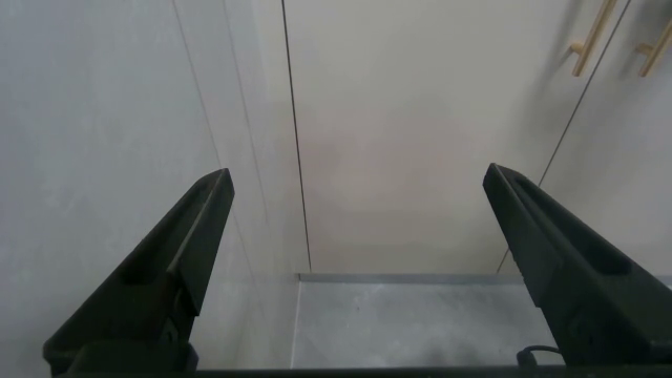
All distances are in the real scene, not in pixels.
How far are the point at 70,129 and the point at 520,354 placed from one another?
805mm

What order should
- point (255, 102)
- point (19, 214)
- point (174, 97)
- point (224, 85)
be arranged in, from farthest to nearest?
point (255, 102), point (224, 85), point (174, 97), point (19, 214)

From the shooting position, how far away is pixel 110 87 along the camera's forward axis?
0.495ft

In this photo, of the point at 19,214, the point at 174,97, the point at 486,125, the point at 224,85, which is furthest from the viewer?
the point at 486,125

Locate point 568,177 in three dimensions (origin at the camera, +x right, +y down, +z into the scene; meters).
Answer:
(0.376, -0.023, 0.549)

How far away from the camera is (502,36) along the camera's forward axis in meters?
0.404

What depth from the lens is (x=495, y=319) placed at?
0.755 m

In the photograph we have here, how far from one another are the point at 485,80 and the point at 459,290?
0.537 metres

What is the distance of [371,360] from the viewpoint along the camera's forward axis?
705 mm

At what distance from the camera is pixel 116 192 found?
0.515 ft

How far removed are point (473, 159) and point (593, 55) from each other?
19.4cm

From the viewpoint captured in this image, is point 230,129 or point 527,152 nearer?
point 230,129

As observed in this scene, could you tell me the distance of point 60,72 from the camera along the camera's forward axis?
0.124 meters

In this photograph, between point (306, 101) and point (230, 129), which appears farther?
point (306, 101)

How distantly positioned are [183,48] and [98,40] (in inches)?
2.96

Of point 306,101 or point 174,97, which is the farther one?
point 306,101

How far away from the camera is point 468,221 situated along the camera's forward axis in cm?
61.4

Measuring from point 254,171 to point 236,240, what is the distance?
0.084 m

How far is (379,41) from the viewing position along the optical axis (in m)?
0.404

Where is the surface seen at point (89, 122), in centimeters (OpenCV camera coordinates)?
(-10.2, -2.9, 14.0)

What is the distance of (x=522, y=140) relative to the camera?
1.653 ft

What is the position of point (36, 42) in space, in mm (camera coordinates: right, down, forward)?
(-102, -51, 115)

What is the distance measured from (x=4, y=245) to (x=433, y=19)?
1.362ft
